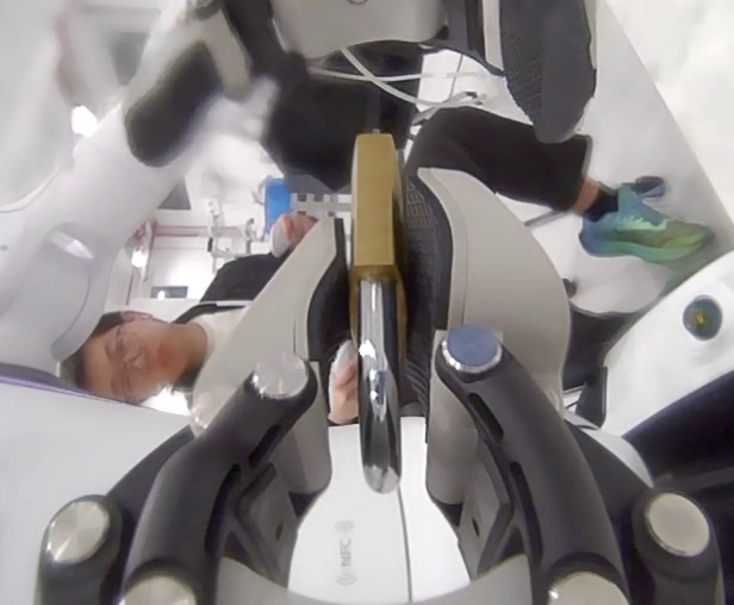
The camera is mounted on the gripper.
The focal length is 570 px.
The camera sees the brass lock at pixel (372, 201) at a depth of 114 mm.
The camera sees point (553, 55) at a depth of 146 mm.
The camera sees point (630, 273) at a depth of 1221 mm.
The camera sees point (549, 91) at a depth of 154 mm.
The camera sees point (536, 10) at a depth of 145 mm.
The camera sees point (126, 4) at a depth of 4165 mm.
